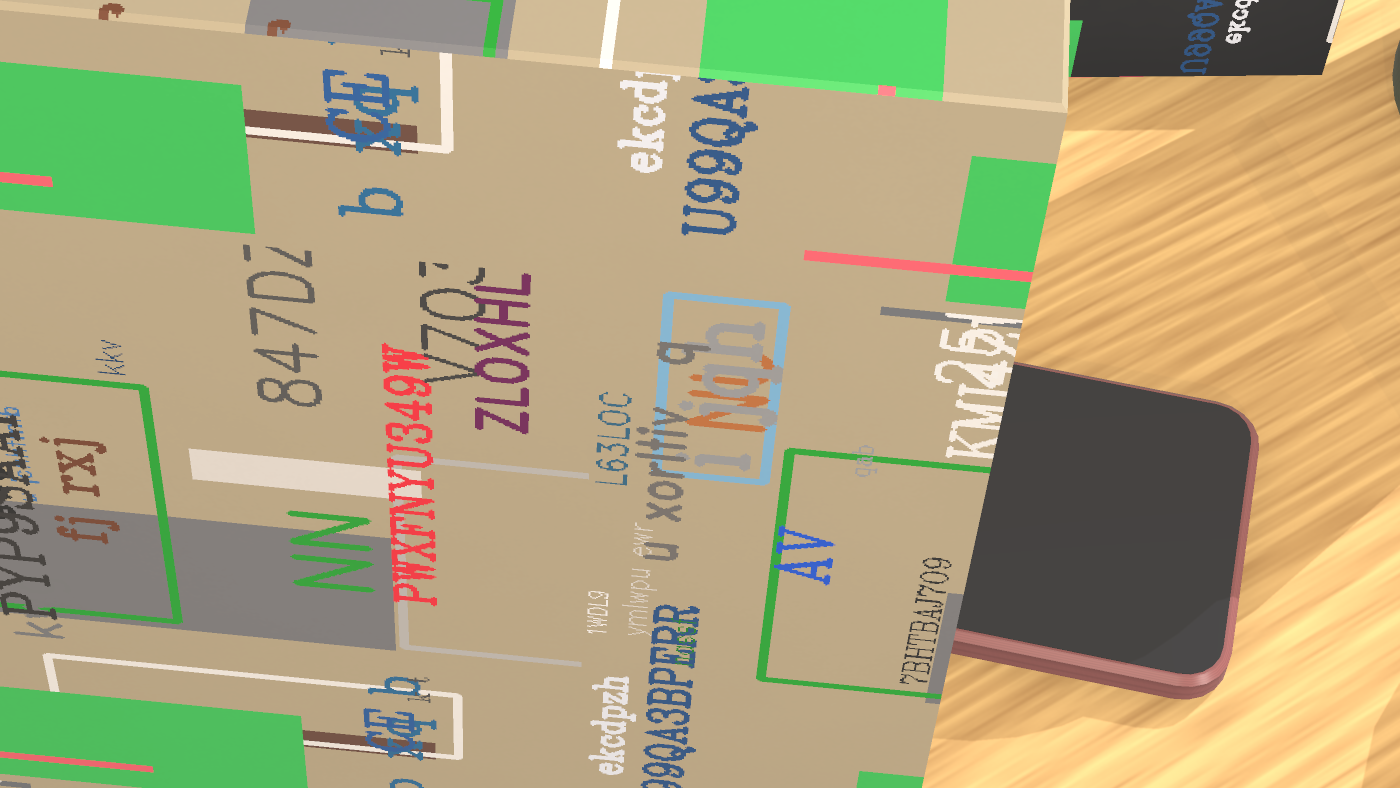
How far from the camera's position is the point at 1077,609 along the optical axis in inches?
26.07

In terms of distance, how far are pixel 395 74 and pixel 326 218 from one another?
3.1 cm

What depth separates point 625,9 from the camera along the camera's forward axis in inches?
15.96

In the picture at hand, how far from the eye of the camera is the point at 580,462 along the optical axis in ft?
1.540

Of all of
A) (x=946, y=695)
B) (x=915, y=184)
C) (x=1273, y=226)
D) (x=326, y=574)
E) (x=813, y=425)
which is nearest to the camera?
(x=915, y=184)

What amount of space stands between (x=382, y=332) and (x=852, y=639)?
0.097 meters

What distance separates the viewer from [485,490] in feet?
1.566

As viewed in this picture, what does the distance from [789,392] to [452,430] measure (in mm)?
50

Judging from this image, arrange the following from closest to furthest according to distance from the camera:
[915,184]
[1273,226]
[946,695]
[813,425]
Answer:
[915,184] < [813,425] < [946,695] < [1273,226]

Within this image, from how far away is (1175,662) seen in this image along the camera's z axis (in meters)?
0.656

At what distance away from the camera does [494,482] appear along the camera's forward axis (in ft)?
1.560

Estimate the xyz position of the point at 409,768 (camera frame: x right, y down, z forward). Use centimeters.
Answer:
(-4.8, 6.2, 54.6)

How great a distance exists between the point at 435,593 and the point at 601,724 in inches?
1.71

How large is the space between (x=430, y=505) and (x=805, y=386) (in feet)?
0.213

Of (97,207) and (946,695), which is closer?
(97,207)

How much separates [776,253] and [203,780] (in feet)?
0.589

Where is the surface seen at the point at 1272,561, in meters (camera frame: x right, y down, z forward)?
(0.118, 0.035, 0.681)

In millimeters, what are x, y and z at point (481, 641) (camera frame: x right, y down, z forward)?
(-34, 38, 511)

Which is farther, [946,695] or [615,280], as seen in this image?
[946,695]

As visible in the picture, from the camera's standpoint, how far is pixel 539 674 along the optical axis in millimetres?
518

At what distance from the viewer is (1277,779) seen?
0.651m

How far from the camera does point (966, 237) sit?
0.421 m
